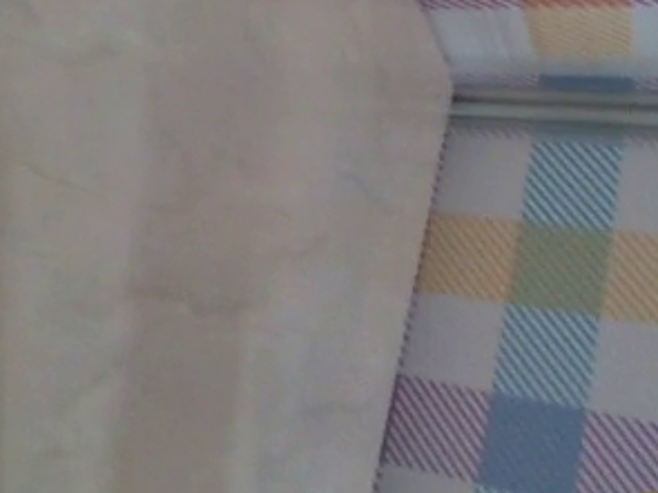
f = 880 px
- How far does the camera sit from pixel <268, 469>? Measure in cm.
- Roughly 57.9 centimeters.
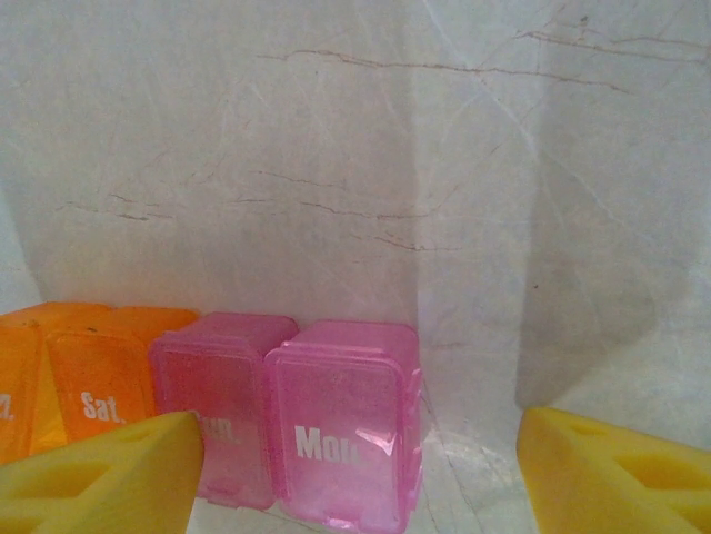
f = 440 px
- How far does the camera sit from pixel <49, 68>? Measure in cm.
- Roughly 11.4 centimeters.
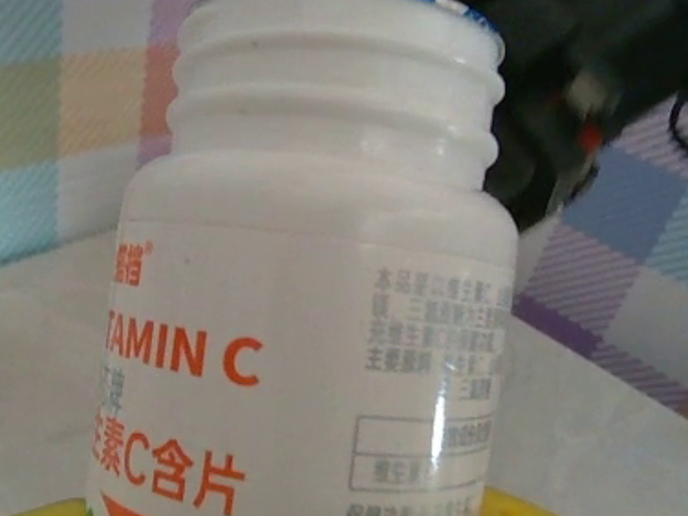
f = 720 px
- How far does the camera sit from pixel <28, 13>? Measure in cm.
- Roughly 49.9 centimeters.
